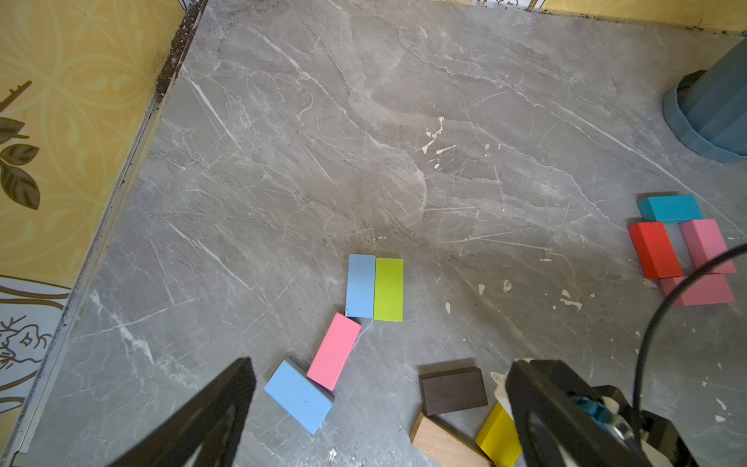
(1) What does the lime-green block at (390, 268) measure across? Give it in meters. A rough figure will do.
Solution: 0.03 metres
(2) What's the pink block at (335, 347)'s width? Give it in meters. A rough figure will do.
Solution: 0.03 metres
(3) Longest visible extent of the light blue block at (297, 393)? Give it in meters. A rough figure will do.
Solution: 0.06 metres
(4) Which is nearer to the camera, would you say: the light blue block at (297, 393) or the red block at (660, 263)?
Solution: The light blue block
